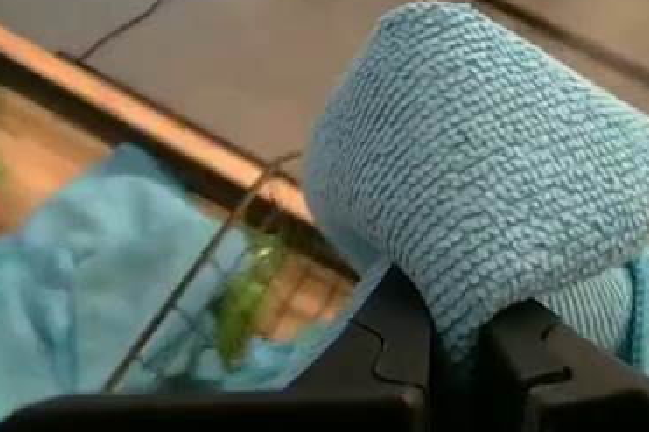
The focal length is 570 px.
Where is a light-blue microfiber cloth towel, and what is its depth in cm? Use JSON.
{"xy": [18, 317], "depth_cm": 34.3}
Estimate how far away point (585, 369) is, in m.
0.062
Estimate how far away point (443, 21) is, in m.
0.098
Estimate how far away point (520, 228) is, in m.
0.086
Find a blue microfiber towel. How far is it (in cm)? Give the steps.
Pixel: (495, 179)
Endpoints: (451, 365), (609, 95)
Apparent size = √((609 - 451)² + (365 - 95)²) = 313 px
Physical size ≈ 5.2 cm
Distance from the camera = focal length × physical size / apparent size = 570 × 5.2 / 313 = 9.5 cm
